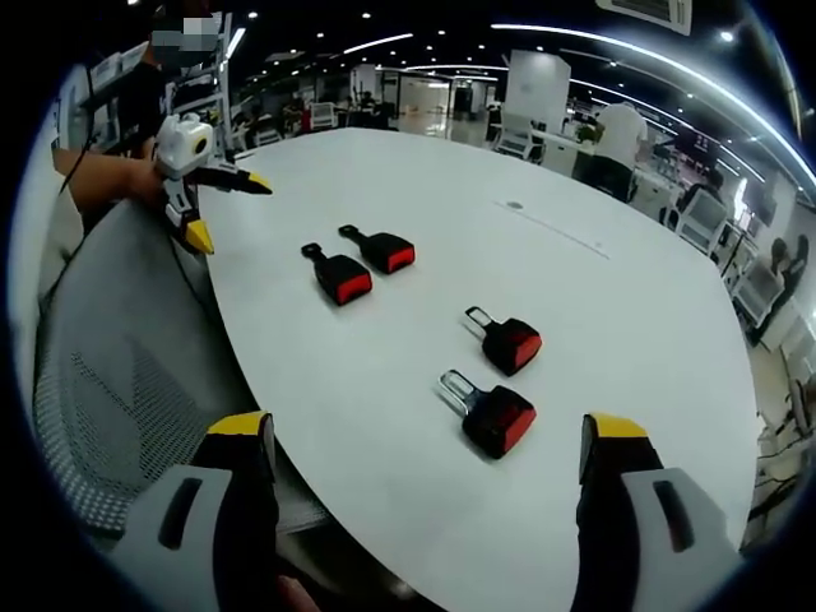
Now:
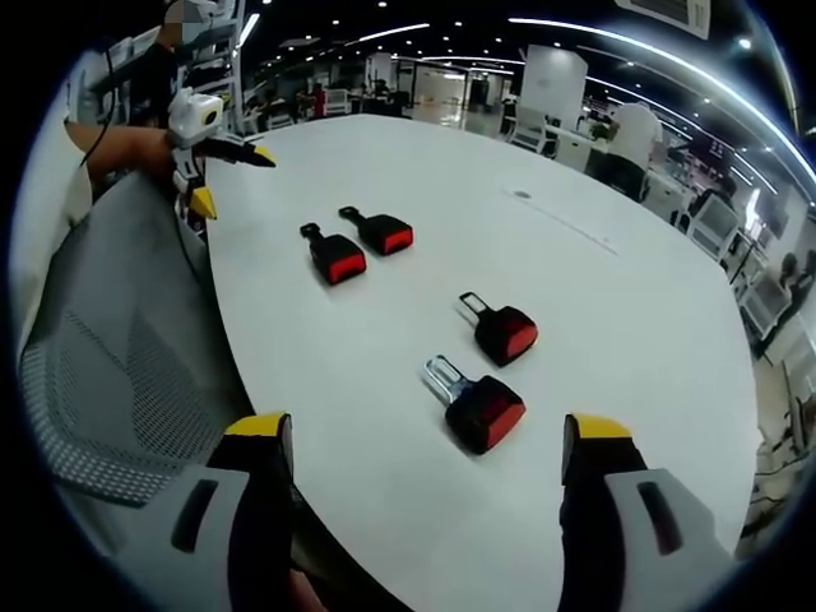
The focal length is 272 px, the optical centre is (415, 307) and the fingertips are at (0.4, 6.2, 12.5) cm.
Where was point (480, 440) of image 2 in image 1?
[497, 446]
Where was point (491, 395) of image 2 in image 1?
[504, 404]
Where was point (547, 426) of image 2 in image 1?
[557, 428]
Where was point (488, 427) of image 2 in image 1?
[505, 434]
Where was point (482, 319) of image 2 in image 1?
[489, 332]
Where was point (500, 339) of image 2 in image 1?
[508, 351]
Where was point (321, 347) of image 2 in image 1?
[335, 368]
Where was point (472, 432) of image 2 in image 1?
[489, 440]
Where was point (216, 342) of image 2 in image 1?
[224, 364]
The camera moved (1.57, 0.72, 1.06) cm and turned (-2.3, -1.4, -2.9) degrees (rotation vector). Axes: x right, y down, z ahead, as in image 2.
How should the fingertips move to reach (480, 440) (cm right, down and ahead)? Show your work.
In image 1: (497, 446)
Lens distortion: too large to triangulate
Depth by eye ~ 18.0 cm
Right of the camera ~ 4.7 cm
Down from the camera ~ 9.9 cm
From the fingertips = (right, down, depth) - fingertips = (4.7, 9.9, 18.0) - (0.4, 6.2, 12.5) = (4.3, 3.7, 5.5) cm
Between the fingers? no
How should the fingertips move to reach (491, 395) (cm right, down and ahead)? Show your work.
In image 1: (504, 404)
Lens distortion: too large to triangulate
Depth by eye ~ 19.5 cm
Right of the camera ~ 5.8 cm
Down from the camera ~ 6.8 cm
From the fingertips = (right, down, depth) - fingertips = (5.8, 6.8, 19.5) - (0.4, 6.2, 12.5) = (5.4, 0.6, 7.0) cm
Between the fingers? no
